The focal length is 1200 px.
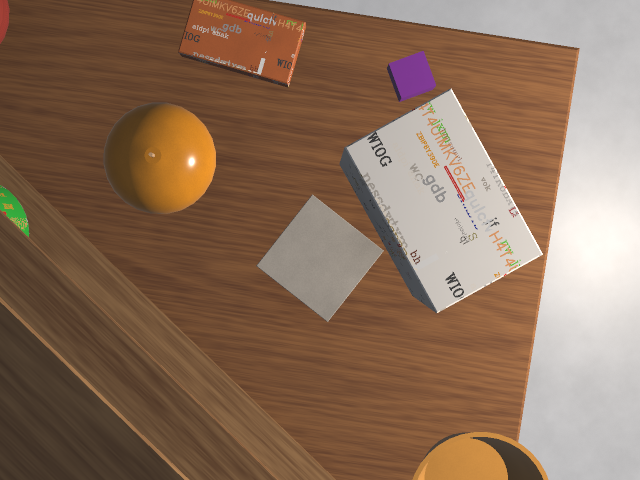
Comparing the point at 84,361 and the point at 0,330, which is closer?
the point at 0,330

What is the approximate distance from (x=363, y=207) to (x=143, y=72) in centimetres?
17.6

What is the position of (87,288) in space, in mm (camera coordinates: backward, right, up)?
(-809, -157, -33)

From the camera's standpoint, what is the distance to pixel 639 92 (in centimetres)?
156.0

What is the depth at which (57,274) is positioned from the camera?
65.5cm

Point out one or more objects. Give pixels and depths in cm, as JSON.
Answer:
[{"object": "cube", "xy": [319, 258], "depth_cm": 75.7}]

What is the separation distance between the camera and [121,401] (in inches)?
25.81

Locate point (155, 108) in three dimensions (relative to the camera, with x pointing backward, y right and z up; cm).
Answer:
(-76.2, -10.5, 8.4)

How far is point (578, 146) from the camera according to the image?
156.1cm

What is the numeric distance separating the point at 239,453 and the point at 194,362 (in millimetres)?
162

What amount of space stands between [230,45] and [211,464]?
28.5 centimetres

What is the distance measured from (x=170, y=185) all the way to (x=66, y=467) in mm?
282

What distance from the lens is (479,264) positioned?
2.112 feet

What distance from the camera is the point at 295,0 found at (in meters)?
1.56

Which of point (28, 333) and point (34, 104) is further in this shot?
point (34, 104)

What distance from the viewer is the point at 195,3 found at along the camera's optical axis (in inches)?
31.11

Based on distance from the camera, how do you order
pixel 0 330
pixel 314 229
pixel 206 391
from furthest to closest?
pixel 206 391
pixel 314 229
pixel 0 330

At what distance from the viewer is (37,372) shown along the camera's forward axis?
502 millimetres
